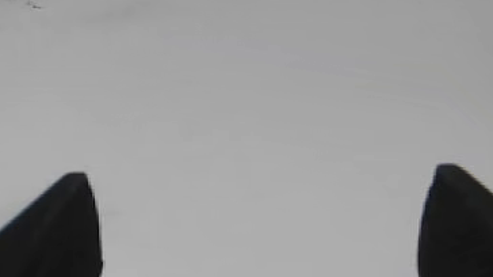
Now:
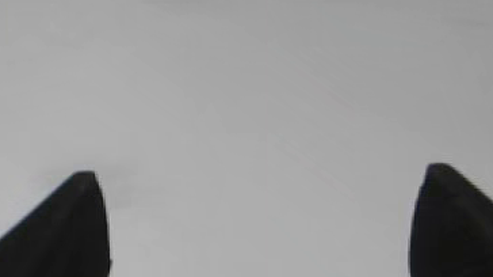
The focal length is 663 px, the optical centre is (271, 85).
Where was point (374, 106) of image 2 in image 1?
[320, 87]
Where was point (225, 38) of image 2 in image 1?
[162, 46]
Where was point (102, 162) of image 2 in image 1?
hidden
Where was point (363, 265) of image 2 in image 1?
[331, 245]
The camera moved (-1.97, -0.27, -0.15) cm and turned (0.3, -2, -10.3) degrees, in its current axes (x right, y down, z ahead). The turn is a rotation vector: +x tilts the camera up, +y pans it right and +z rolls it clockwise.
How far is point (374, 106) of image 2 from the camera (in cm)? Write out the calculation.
In image 1: (320, 87)
Lens distortion: small
With the camera's turn undone = (320, 87) rotated by (-0.3, 2, 10.3) degrees = (342, 101)
Shift in x = 342 - 374 = -32 px
Pixels from centre = 342 - 271 = 71 px
Depth = (focal length * move right - pixels from centre * move ahead) / shift = (663 * (-1.97) - 71 * (-0.15)) / (-32) = (-1306.11 - (-10.65)) / (-32) = -1295.46 / (-32) = 40.5 cm
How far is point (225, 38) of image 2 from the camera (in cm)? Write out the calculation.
In image 1: (162, 46)
Lens distortion: small
With the camera's turn undone = (162, 46) rotated by (-0.3, 2, 10.3) degrees = (194, 33)
Shift in x = 194 - 225 = -31 px
Pixels from centre = 194 - 271 = -77 px
Depth = (focal length * move right - pixels from centre * move ahead) / shift = (663 * (-1.97) - (-77) * (-0.15)) / (-31) = (-1306.11 - 11.55) / (-31) = -1317.66 / (-31) = 42.5 cm
